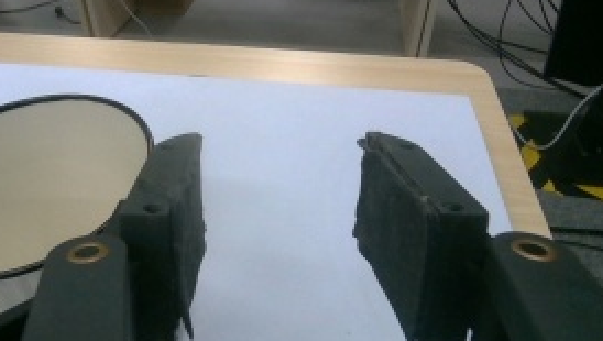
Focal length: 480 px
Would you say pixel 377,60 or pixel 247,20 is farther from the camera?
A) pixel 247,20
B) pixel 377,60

A

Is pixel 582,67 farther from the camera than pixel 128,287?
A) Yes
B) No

A

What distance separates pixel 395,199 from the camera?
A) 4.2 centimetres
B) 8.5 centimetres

B

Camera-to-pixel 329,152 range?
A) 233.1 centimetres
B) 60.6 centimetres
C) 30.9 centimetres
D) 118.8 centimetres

C

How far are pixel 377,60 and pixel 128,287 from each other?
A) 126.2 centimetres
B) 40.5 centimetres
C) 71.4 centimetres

B

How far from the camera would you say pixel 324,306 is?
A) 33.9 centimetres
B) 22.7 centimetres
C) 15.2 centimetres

B

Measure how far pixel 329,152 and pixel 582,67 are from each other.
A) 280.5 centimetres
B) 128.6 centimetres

B

